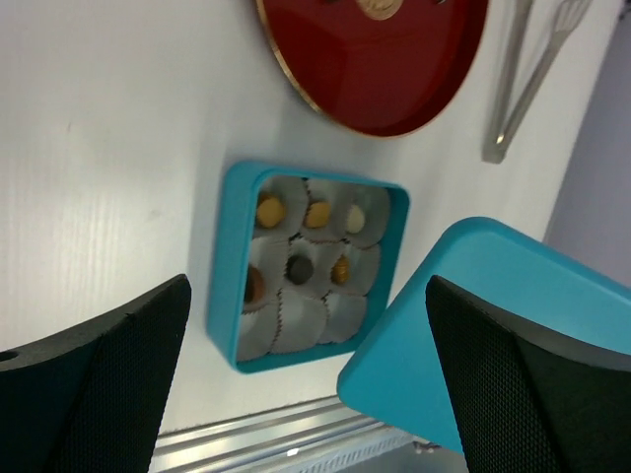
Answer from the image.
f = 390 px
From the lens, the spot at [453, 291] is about 5.0 inches away.
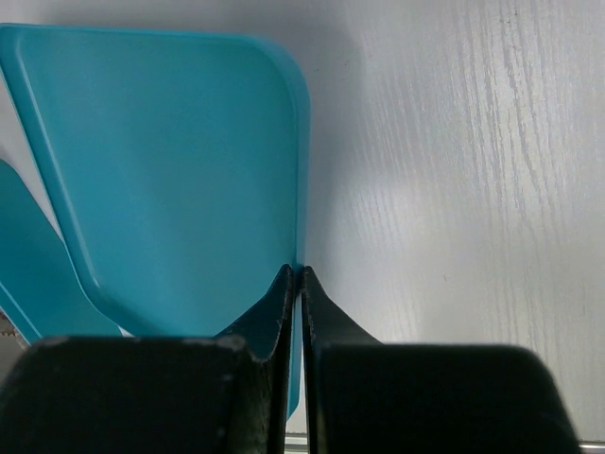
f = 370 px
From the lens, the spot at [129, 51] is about 6.2 inches away.
